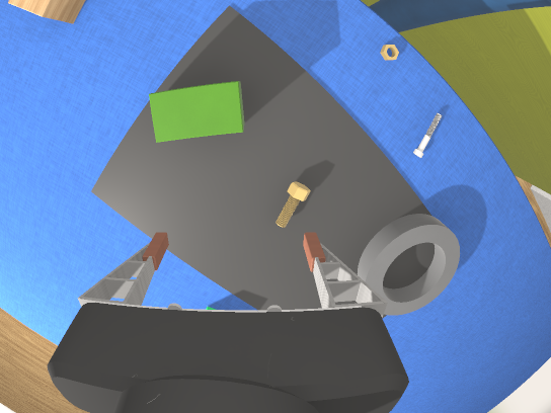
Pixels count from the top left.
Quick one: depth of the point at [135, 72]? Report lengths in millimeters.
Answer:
It's about 197 mm away.
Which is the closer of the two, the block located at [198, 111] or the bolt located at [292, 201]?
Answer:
The block is closer.
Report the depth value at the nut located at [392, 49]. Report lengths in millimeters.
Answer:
Maybe 203 mm.
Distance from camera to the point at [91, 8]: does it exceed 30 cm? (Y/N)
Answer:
N
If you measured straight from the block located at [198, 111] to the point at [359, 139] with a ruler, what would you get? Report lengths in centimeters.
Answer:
Around 13.4 cm, point to point.
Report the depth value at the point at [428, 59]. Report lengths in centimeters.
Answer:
81.0 cm or so.
